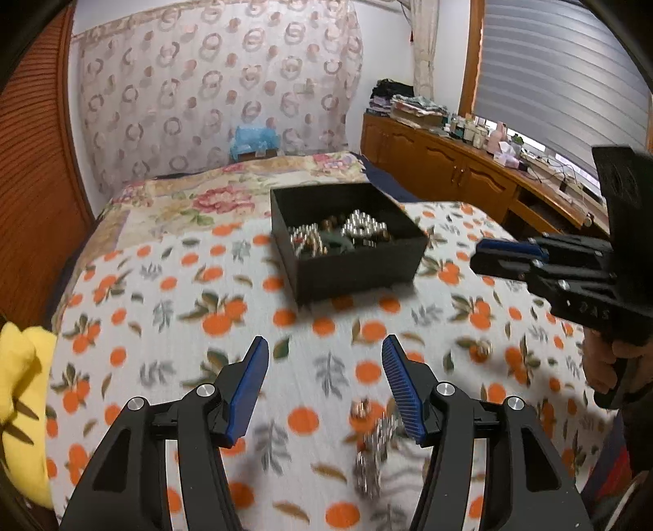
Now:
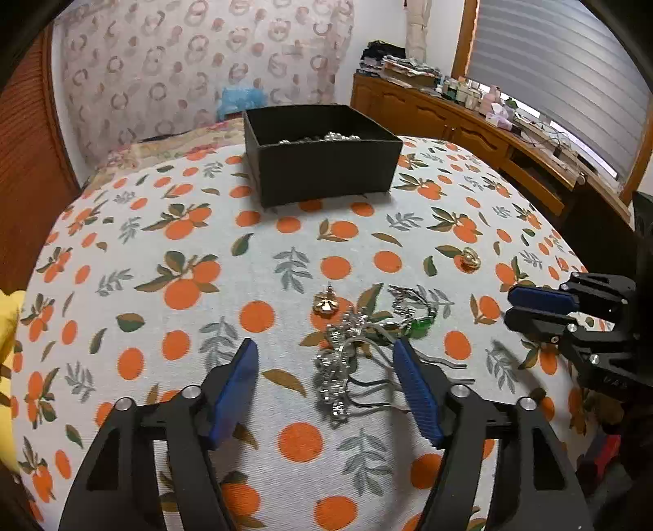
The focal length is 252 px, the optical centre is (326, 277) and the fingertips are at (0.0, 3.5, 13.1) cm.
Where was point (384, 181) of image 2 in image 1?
[409, 273]
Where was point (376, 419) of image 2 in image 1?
[400, 496]
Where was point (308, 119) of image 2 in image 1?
[334, 197]
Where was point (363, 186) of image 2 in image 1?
[390, 279]
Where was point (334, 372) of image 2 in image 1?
[369, 462]
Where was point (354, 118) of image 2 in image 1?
[378, 198]
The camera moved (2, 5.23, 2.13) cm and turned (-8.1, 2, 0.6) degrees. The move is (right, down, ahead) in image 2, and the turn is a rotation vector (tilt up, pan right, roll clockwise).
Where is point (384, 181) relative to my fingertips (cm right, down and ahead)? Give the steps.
Match in image 1: (409, 273)
Lens distortion: too large to triangulate
Depth ≈ 22.2 cm
Right of the camera ≈ 5.6 cm
Down from the camera ≈ -9.2 cm
Offset = (right, down, depth) - fingertips = (5.6, -9.2, 22.2) - (0.0, 3.5, 13.1) = (5.6, -12.7, 9.1) cm
Between the fingers? no
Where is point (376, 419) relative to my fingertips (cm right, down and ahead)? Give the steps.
Match in image 1: (400, 496)
Lens distortion: too large to triangulate
Depth ≈ 11.1 cm
Right of the camera ≈ 2.5 cm
Down from the camera ≈ 7.1 cm
Offset = (right, down, depth) - fingertips = (2.5, 7.1, 11.1) - (0.0, 3.5, 13.1) = (2.5, 3.6, -2.0) cm
Between the fingers? no
